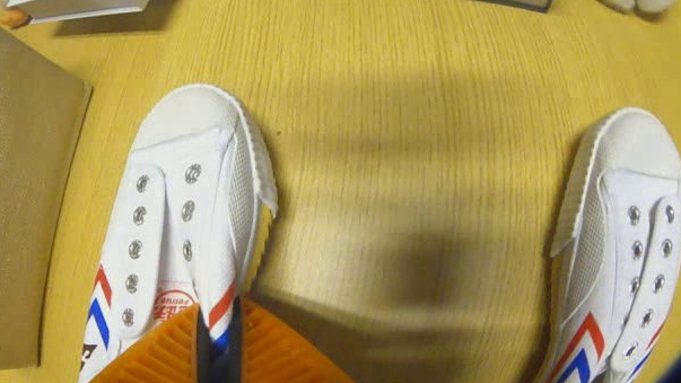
**Question:** the camera and the spot at (492, 198) more than 8 centimetres apart? True or false?
**Answer:** True

**Question:** Work out whether the tabletop near (412, 75) or the spot at (270, 208) is the more distant one.
**Answer:** The tabletop near (412, 75)

**Question:** camera to the spot at (452, 346) distance pls
**Answer:** 16.8 centimetres

**Question:** From the camera's point of view, is the spot at (482, 180) more than 10 centimetres away? True or false?
**Answer:** True

**Question:** How far away does the spot at (311, 283) sit from the point where this was shot?
**Answer:** 18.5 centimetres

**Question:** Is the spot at (408, 311) set back farther from the camera than the spot at (354, 94)? True or false?
**Answer:** False

**Question:** what's the real distance the spot at (482, 180) to the tabletop near (412, 75)
**Answer:** 8.0 centimetres

